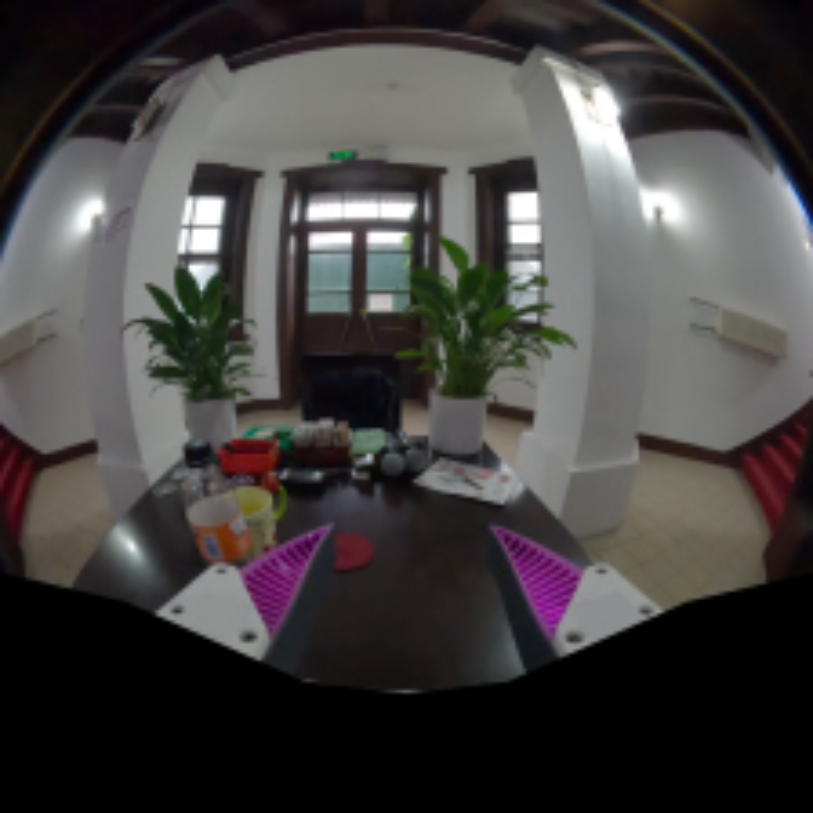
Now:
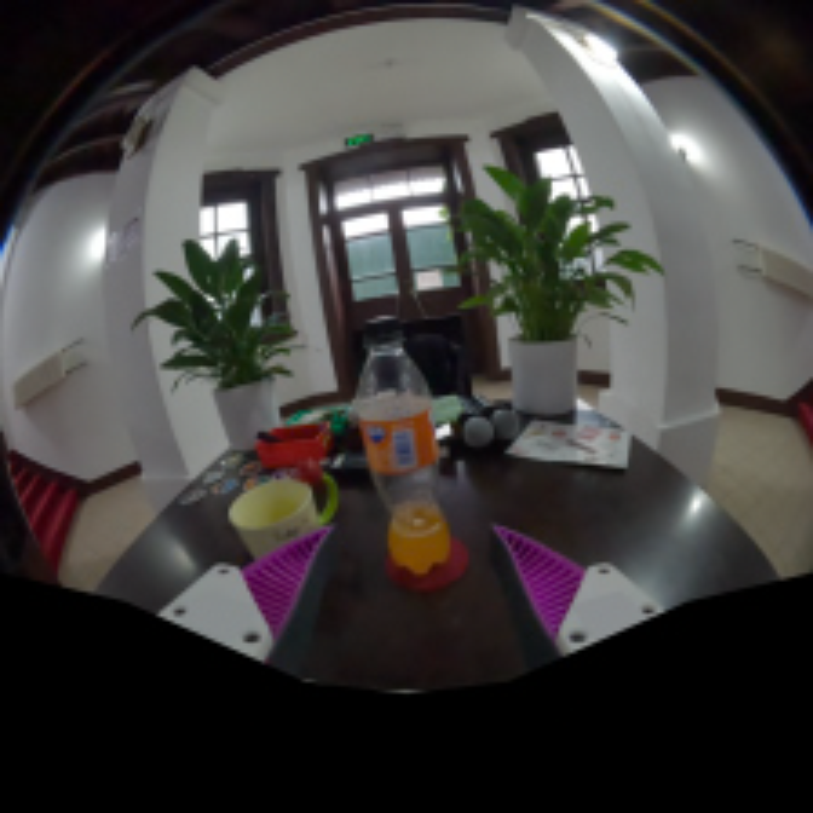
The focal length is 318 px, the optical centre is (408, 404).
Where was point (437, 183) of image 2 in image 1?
[407, 209]
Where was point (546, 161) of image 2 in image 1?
[516, 203]
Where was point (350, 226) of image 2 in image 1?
[316, 239]
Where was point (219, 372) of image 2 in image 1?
[189, 383]
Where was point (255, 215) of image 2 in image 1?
[231, 214]
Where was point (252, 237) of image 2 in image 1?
[223, 235]
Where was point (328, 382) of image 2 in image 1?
[271, 389]
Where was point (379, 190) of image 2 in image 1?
[350, 208]
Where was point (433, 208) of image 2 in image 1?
[398, 234]
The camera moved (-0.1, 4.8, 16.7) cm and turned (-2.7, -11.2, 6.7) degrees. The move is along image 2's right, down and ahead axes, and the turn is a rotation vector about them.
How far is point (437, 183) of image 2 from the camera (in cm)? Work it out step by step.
Match in image 1: (407, 209)
Lens distortion: too large to triangulate
Depth: about 312.7 cm
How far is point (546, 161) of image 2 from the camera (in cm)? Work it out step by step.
Match in image 1: (516, 203)
Lens distortion: too large to triangulate
Depth: about 244.7 cm
